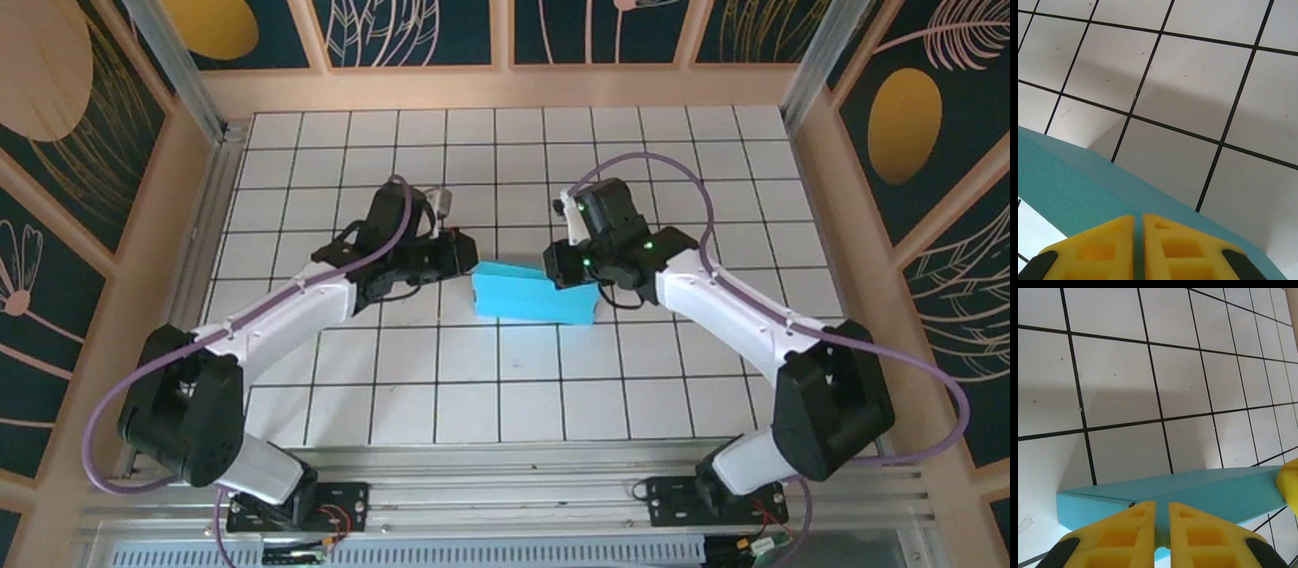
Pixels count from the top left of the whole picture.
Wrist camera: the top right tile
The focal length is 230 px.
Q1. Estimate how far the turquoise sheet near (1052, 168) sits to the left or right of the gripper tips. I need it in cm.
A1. About 4.6 centimetres to the left, I think.

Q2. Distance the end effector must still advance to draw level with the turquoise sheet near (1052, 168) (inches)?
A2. Roughly 1.5 inches ahead of the tips.

